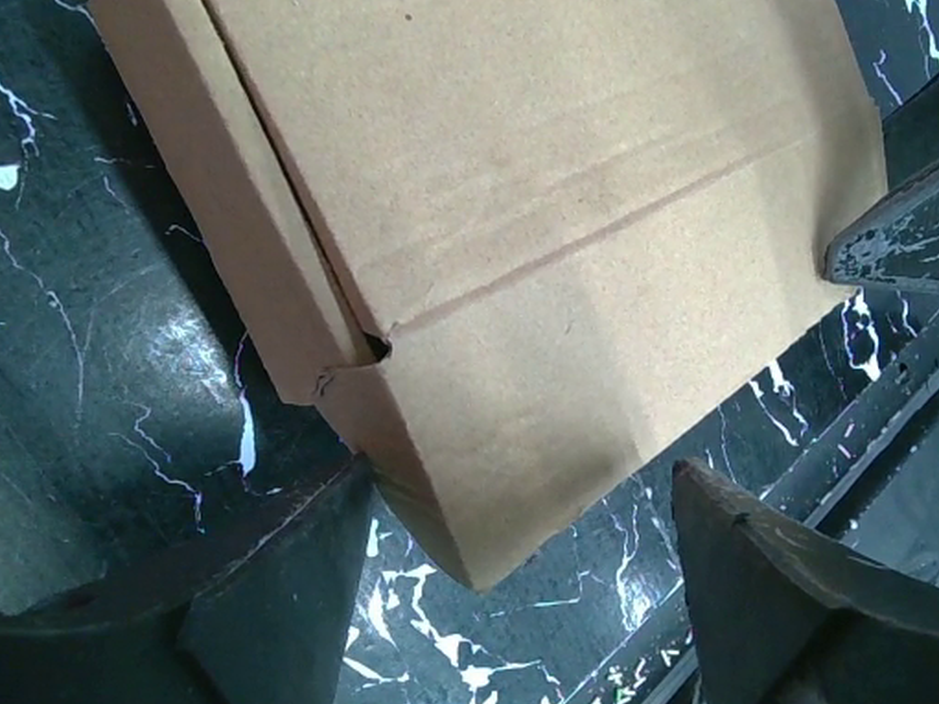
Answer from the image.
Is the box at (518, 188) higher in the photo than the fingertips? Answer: Yes.
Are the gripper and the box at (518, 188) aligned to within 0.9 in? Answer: no
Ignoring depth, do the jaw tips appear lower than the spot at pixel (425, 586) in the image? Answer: No.
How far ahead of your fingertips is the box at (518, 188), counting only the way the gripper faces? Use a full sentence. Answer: The forward offset of the box at (518, 188) from the gripper's fingertips along the gripper's pointing direction is 3.5 cm.
